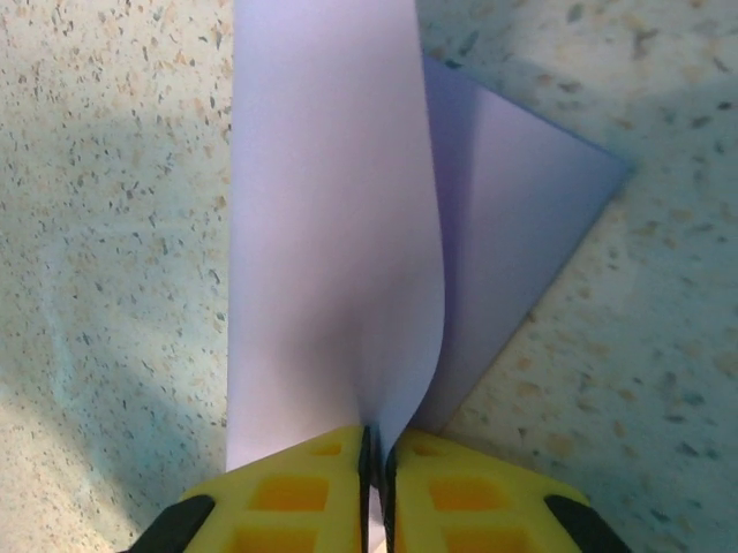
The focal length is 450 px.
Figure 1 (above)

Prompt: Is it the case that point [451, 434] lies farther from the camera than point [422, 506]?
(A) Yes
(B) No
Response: A

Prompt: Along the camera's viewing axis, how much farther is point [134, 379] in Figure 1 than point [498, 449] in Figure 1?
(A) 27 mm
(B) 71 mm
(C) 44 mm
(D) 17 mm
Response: B

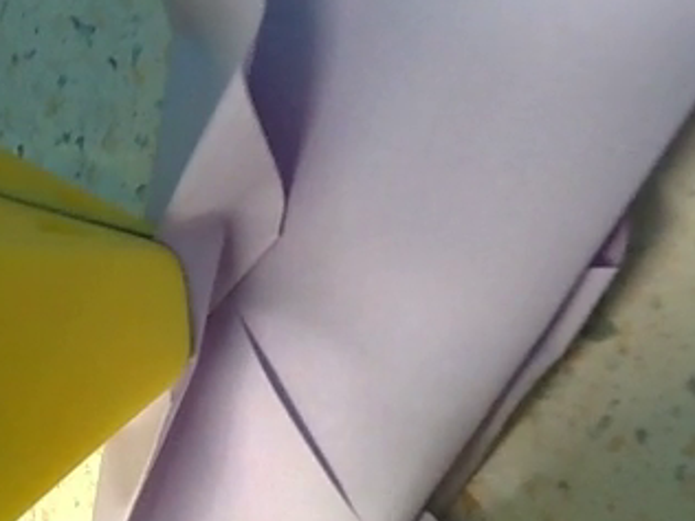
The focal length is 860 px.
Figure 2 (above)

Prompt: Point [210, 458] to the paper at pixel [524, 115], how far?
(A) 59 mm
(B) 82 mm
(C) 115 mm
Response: A

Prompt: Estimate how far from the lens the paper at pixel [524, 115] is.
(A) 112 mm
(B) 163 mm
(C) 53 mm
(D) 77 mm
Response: D

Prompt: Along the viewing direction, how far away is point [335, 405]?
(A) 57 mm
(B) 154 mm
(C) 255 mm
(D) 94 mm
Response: D

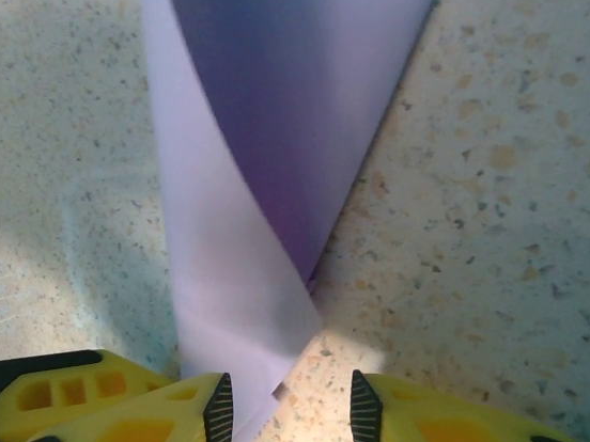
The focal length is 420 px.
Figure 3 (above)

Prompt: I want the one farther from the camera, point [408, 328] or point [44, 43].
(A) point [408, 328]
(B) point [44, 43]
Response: B

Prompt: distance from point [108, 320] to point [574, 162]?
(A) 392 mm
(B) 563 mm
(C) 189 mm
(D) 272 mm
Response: C

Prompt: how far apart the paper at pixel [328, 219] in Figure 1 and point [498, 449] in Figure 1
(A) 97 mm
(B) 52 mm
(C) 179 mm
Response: B

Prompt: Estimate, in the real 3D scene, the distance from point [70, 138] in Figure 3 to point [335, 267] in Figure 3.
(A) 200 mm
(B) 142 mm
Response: B

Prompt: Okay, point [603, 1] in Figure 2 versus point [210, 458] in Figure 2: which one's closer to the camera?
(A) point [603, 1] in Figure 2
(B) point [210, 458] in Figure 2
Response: A

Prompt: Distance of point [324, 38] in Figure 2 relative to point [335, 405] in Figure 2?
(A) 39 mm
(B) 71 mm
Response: A

